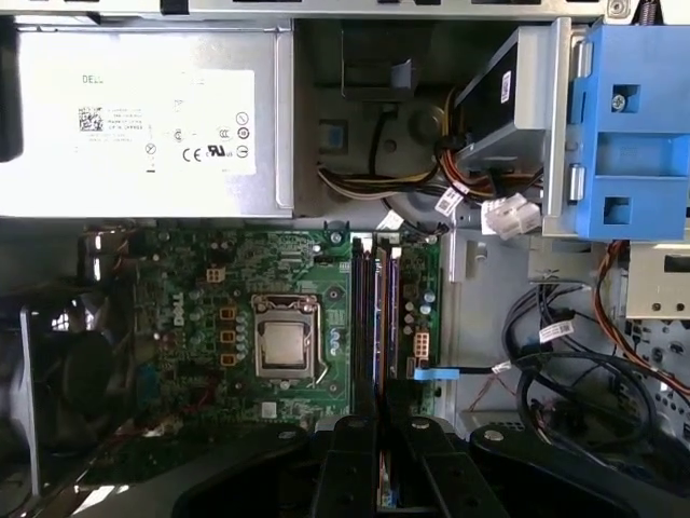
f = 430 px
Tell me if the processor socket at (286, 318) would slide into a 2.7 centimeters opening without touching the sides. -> no
